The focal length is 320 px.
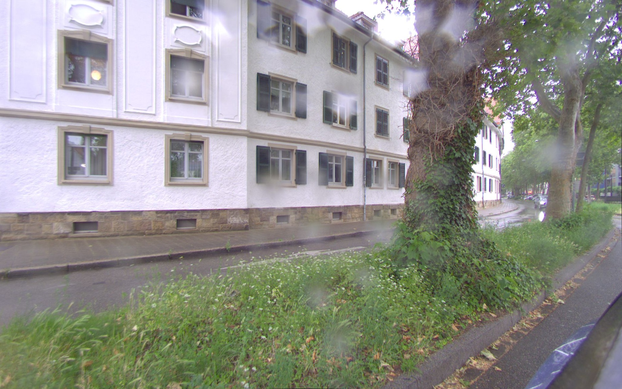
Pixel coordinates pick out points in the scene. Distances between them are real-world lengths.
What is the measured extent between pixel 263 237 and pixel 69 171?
274 inches

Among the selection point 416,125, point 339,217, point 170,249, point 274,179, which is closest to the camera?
point 416,125

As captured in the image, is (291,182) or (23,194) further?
(291,182)

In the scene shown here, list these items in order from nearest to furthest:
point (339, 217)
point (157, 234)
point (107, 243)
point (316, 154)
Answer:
point (107, 243), point (157, 234), point (316, 154), point (339, 217)

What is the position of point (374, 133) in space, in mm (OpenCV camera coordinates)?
(3841, -3179, 18412)

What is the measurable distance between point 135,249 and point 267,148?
21.7 ft

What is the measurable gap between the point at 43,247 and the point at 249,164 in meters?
7.04

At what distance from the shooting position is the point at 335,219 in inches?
639

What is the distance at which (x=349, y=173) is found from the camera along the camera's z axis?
16.8 m

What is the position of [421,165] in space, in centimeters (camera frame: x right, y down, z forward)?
(176, -38, 494)

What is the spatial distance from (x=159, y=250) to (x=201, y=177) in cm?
426

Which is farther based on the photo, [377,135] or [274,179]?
[377,135]

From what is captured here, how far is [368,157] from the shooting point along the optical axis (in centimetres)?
1785

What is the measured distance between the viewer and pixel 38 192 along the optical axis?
10.1 meters

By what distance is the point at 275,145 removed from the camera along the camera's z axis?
13882mm

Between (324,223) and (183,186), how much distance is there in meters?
6.69

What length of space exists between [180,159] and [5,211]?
5.32m

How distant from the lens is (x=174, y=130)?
38.5ft

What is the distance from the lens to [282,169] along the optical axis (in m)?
14.5

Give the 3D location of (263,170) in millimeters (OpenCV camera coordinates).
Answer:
(-1817, -832, 13506)

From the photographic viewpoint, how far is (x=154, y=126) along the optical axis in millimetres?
11404

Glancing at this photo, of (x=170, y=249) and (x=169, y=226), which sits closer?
(x=170, y=249)

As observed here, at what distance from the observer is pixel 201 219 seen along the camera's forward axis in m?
12.0
